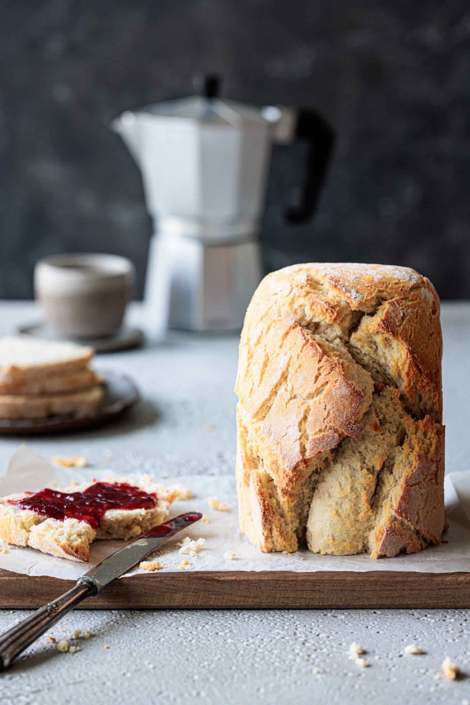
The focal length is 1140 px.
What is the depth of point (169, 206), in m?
0.908
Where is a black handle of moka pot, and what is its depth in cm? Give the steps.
Location: (313, 161)
Opposite edges: (301, 222), (318, 113)
Apparent size = sqrt((318 - 301)**2 + (222 - 113)**2) = 110 px
Actual size ~ 8.9 cm
Distance from the camera = focal length * actual size / apparent size = 1140 * 8.9 / 110 = 92.2 cm
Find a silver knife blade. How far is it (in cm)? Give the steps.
Location: (134, 552)
Opposite edges: (82, 584), (198, 512)
Apparent size = sqrt((198 - 82)**2 + (584 - 512)**2) = 137 px
Actual size ~ 6.1 cm
Distance from the camera = focal length * actual size / apparent size = 1140 * 6.1 / 137 = 50.8 cm
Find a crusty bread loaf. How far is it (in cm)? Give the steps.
Location: (341, 411)
Opposite edges: (341, 266), (341, 553)
Apparent size = 553 - 266 = 287 px
Actual size ~ 13.0 cm
Distance from the camera = focal length * actual size / apparent size = 1140 * 13.0 / 287 = 51.6 cm
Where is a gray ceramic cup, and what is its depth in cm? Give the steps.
Location: (84, 293)
Opposite edges: (35, 293), (133, 293)
Apparent size = 133 - 35 = 98 px
Actual size ~ 7.5 cm
Distance from the camera = focal length * actual size / apparent size = 1140 * 7.5 / 98 = 87.2 cm
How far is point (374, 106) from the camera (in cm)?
101.0
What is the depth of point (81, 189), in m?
1.046
